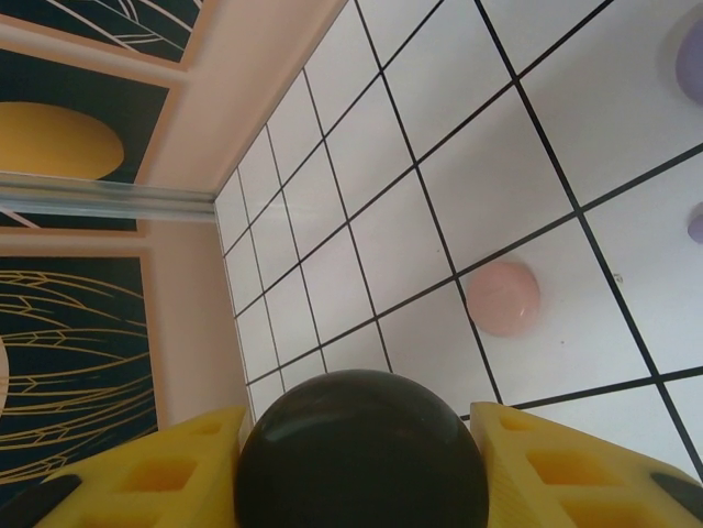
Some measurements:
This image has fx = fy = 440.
Comparing pixel (304, 340) and the matte pink disc at (503, 296), the smaller distance from the camera belongs to the matte pink disc at (503, 296).
Between pixel (104, 191) and pixel (465, 152), the object deeper in the scene is pixel (104, 191).
Looking at pixel (459, 413) and pixel (558, 400), the camera sits closer to pixel (558, 400).
The camera depth at pixel (90, 424) is 0.556 m.
